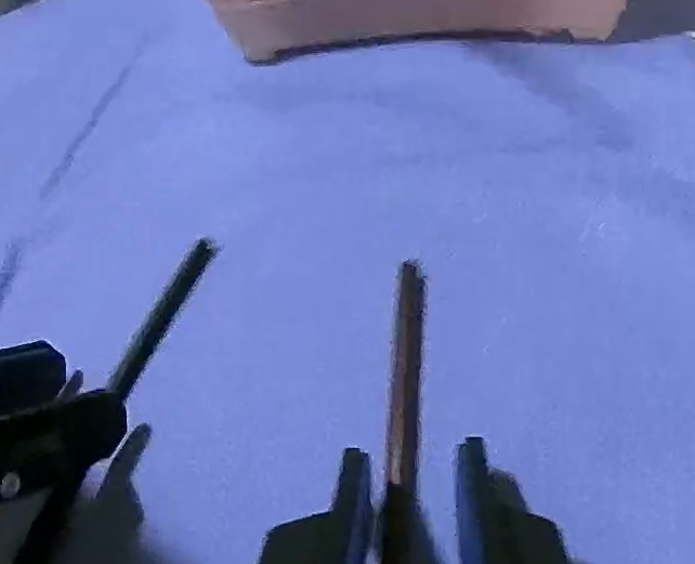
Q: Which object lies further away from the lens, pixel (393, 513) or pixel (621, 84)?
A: pixel (621, 84)
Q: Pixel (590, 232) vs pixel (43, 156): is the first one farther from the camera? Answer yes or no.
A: no
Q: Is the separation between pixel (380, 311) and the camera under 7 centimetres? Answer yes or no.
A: no
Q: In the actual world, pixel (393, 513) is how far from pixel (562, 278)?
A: 6.6 centimetres
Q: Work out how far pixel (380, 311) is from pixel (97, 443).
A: 7.7 centimetres
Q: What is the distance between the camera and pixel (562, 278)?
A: 14.9 centimetres
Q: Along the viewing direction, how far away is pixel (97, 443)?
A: 15.2 centimetres
